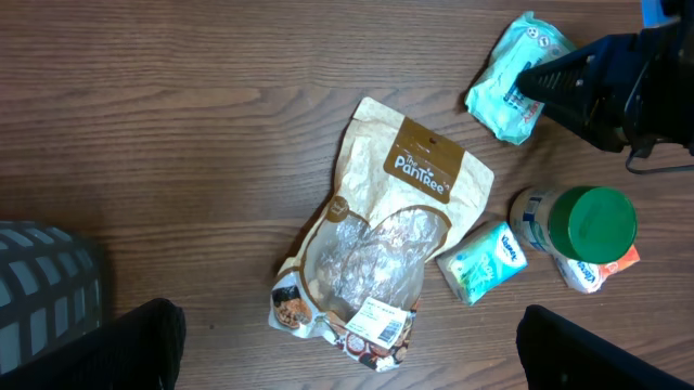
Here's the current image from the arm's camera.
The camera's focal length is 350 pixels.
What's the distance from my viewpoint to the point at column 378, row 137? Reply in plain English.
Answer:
I'd say 322 millimeters.
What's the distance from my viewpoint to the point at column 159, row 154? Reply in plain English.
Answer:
I'd say 314 millimeters.
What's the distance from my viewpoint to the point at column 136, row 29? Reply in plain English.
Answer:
I'd say 308 millimeters.
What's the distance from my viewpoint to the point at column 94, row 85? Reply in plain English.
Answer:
I'd say 304 millimeters.
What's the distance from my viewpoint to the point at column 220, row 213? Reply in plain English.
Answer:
I'd say 323 millimeters.
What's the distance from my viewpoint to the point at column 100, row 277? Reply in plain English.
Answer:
I'd say 277 millimeters.
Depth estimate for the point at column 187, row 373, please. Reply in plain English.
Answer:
Around 322 millimeters.
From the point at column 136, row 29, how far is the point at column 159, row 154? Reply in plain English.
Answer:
Estimated: 112 millimeters.
